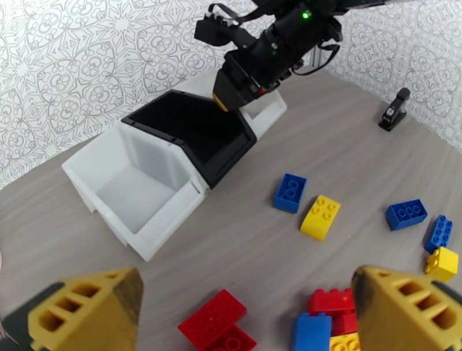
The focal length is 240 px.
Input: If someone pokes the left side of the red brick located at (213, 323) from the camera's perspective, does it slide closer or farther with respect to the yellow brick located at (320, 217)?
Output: closer
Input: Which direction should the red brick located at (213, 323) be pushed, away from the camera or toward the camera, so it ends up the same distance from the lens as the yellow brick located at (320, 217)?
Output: away from the camera
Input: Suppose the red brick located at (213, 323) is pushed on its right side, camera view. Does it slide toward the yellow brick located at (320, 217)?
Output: no
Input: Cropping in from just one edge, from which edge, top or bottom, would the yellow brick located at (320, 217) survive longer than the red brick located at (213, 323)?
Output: bottom
